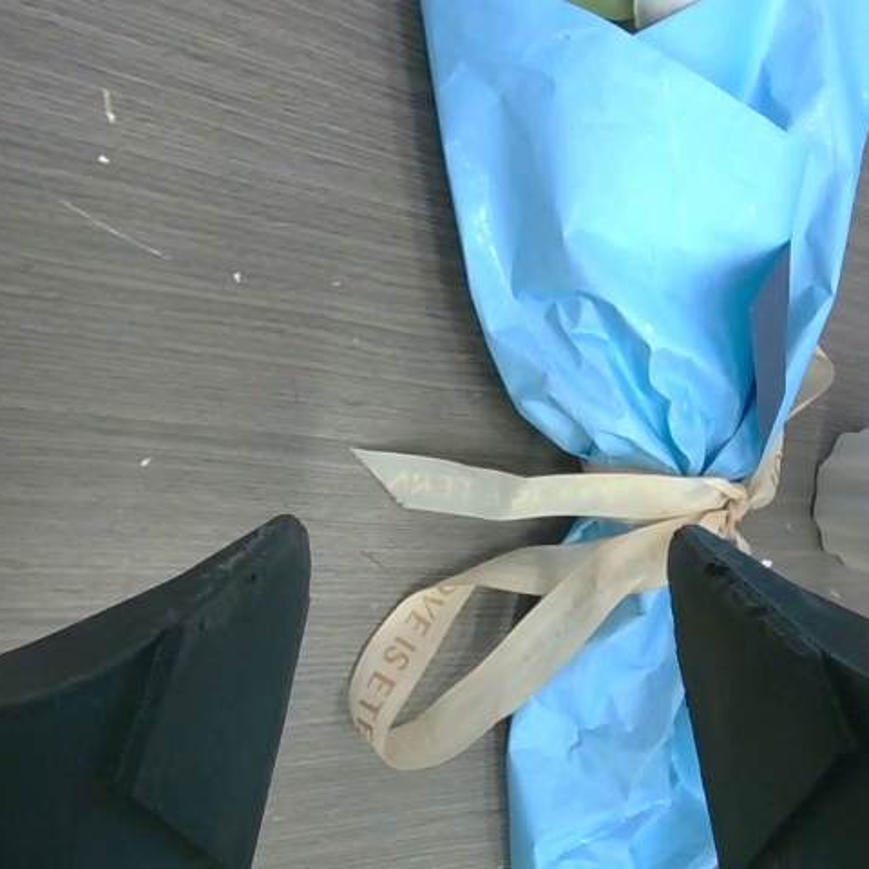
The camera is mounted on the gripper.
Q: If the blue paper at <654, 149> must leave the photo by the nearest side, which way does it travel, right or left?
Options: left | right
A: right
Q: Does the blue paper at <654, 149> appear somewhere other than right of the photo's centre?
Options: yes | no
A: no
